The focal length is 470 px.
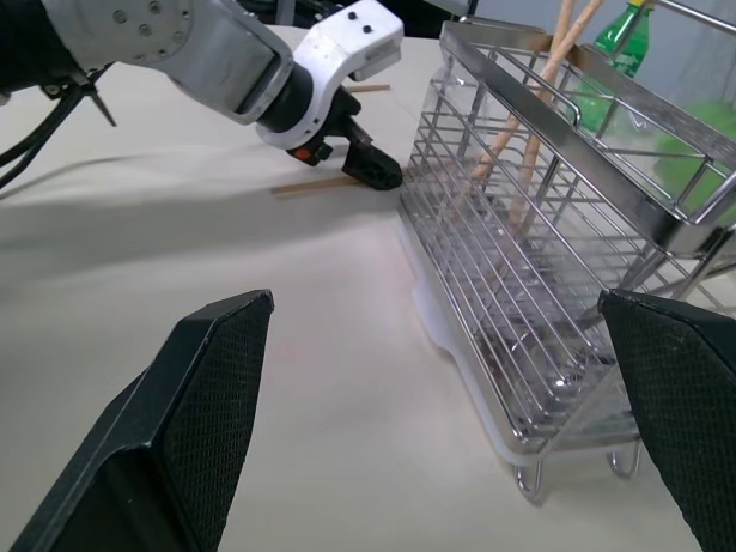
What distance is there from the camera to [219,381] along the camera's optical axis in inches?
2.83

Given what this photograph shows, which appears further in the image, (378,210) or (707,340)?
(378,210)

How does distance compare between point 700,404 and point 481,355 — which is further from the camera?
point 481,355

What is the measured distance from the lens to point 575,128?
17.2 cm

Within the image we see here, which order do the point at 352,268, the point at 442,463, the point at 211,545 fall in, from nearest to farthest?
the point at 211,545 < the point at 442,463 < the point at 352,268

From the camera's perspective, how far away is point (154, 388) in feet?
0.20

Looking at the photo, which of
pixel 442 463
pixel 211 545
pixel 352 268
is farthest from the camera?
pixel 352 268

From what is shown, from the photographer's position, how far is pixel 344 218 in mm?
361

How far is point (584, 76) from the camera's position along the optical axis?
0.863 ft

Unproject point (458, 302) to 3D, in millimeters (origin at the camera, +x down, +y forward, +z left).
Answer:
(16, 279, -54)

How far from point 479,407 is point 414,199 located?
0.15 meters

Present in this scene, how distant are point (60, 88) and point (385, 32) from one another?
20.4 cm

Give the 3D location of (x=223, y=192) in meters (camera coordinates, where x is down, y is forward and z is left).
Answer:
(-0.063, 0.355, 0.109)

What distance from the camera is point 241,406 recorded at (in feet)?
0.27

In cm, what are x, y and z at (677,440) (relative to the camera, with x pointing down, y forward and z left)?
(2.6, 7.5, -5.0)

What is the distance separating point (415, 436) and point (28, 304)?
21.1 cm

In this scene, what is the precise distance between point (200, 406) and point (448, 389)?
203mm

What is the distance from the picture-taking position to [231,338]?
3.08 inches

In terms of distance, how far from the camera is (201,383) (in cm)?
6.6

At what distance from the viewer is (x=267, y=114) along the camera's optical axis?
0.31 meters

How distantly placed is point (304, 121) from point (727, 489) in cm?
31.0

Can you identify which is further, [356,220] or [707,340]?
[356,220]

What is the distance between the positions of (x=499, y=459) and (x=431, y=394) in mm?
46
